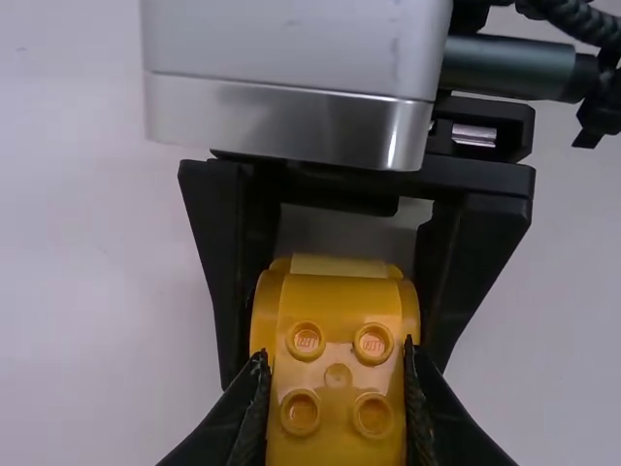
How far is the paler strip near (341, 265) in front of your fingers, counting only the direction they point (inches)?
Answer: 1.1
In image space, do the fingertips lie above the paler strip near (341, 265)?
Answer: no
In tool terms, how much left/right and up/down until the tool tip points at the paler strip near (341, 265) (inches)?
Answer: right by 0.2, up by 0.6
